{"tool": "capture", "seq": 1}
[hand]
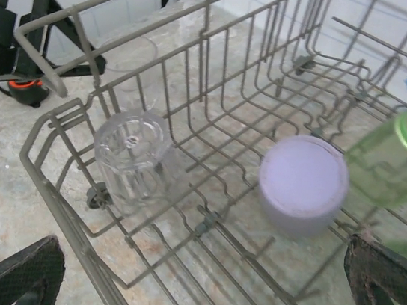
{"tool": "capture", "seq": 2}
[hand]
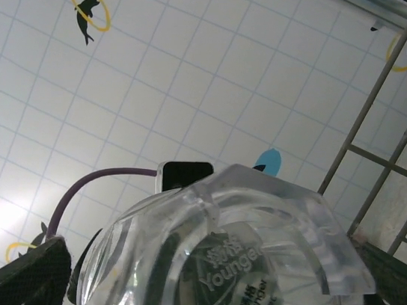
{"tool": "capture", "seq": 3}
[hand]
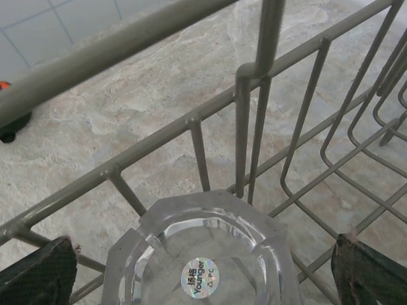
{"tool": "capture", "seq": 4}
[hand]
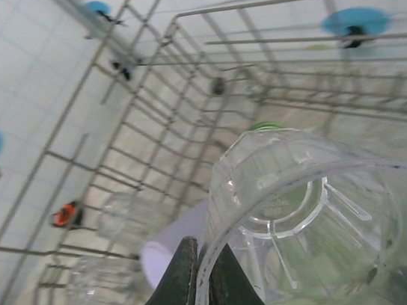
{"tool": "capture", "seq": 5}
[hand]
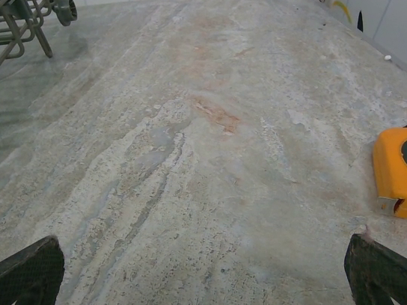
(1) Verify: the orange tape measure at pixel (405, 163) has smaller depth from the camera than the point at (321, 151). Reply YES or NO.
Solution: YES
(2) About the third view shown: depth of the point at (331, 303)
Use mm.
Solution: 202 mm
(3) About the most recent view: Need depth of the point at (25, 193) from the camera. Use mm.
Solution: 179 mm
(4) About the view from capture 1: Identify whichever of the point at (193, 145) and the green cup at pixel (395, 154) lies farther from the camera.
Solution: the point at (193, 145)
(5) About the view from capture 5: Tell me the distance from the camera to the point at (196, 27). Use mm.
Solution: 350 mm
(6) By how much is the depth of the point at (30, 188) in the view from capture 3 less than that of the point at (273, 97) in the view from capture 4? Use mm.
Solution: 213 mm
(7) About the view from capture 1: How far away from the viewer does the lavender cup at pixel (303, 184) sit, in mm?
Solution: 209 mm
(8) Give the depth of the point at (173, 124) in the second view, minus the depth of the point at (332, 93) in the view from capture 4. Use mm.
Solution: 182 mm
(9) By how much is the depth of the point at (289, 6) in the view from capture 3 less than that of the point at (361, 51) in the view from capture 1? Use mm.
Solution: 120 mm
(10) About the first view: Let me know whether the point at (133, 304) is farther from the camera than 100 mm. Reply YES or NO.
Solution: YES
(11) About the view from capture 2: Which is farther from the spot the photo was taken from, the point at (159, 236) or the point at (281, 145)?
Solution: the point at (281, 145)
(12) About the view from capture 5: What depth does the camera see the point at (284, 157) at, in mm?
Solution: 195 mm
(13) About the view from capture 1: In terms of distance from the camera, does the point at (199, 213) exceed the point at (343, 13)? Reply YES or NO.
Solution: NO
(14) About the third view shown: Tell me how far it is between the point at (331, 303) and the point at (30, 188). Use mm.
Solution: 264 mm
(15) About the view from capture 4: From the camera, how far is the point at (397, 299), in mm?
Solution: 126 mm
